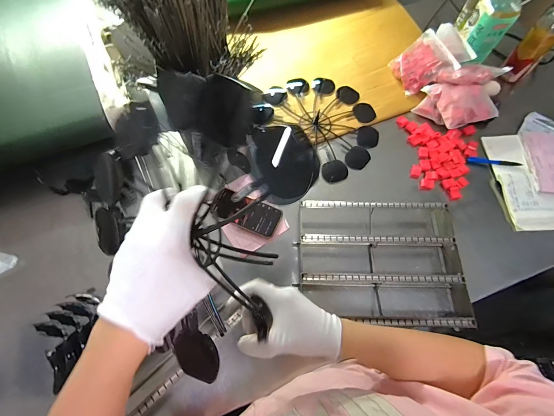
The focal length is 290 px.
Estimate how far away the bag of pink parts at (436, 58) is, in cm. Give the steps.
Edges: (396, 78), (461, 37)
Real size across the line of sight ≈ 20.8 cm
Apparent size = √((461 − 396)² + (78 − 37)²) = 77 px
Distance = focal length × real size / apparent size = 290 × 20.8 / 77 = 78.3 cm
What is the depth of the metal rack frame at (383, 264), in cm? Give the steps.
Edges: (297, 264), (461, 264)
Real size across the line of sight ≈ 33.1 cm
Apparent size = 461 − 297 = 164 px
Distance = focal length × real size / apparent size = 290 × 33.1 / 164 = 58.5 cm
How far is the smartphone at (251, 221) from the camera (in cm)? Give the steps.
Edges: (214, 199), (277, 226)
Real size across the line of sight ≈ 15.5 cm
Apparent size = √((277 − 214)² + (226 − 199)²) = 69 px
Distance = focal length × real size / apparent size = 290 × 15.5 / 69 = 65.1 cm
